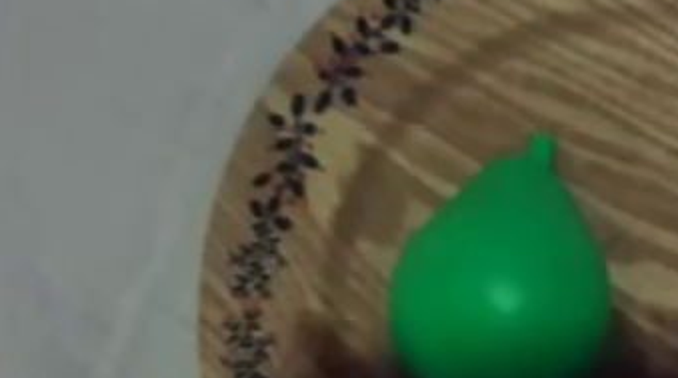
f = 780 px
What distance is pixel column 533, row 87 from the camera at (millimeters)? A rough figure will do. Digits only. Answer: 286
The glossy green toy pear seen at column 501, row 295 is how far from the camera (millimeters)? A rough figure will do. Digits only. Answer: 228
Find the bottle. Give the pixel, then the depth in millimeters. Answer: not in the image
